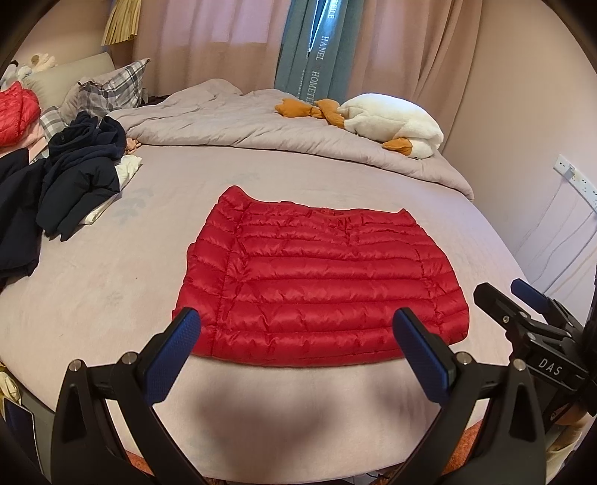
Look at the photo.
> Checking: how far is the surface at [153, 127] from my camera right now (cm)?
63.8 centimeters
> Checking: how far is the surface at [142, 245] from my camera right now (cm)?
35.8 centimeters
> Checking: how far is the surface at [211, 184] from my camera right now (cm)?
53.6 centimeters
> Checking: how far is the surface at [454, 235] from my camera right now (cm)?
56.4 centimeters
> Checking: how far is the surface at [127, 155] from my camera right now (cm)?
52.7 centimeters
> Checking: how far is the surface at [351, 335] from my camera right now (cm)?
24.1 centimeters
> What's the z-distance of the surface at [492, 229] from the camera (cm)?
65.5 centimeters
